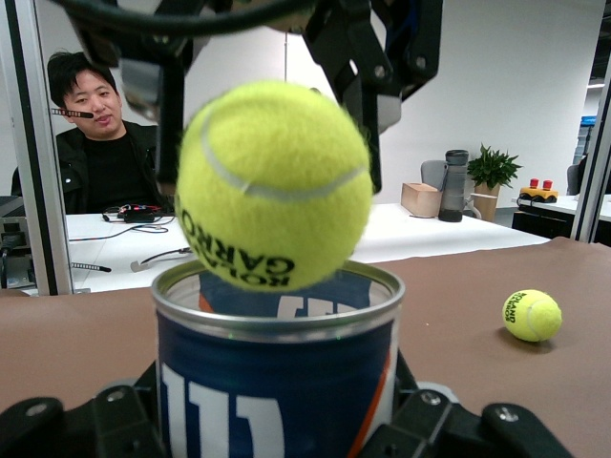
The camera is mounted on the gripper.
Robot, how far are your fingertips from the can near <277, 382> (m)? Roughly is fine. 0.08
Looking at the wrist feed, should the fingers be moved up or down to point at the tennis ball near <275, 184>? up
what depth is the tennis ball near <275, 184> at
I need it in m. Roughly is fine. 0.09
